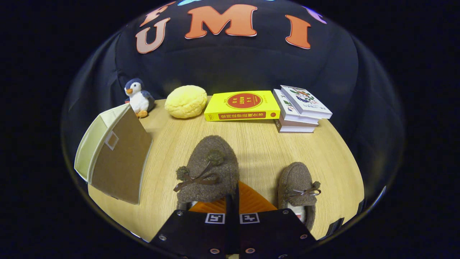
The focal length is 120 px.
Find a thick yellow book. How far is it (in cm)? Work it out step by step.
Location: (241, 105)
Edges: (206, 106), (277, 104)
Span in pixels = √((277 - 206)² + (106 - 104)²) = 71 px
Real span ≈ 26.1 cm
Depth = focal length × real span / span in pixels = 120 × 26.1 / 71 = 44.1 cm
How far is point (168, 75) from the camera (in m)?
0.568
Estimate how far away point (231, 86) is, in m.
0.612
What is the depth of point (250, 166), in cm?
28.4
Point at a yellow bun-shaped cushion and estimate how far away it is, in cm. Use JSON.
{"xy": [186, 101], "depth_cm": 36.9}
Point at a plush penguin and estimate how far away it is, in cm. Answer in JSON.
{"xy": [138, 98], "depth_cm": 39.1}
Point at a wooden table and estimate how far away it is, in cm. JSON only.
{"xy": [258, 143], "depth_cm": 34.6}
